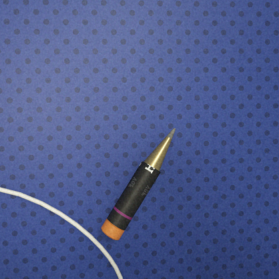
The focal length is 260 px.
Input: Using depth, how far is the spot at pixel [248, 114] from the marker seen at [136, 191]? Tell me briefly.
Output: Looks like 11.8 cm.
Input: Is the spot at pixel [248, 114] or the spot at pixel [71, 221] the nearer one? Tell me briefly.
Output: Going with the spot at pixel [71, 221].
Input: what depth is the spot at pixel [191, 58] at
Tell me briefly.
Output: 23.0 cm, roughly.
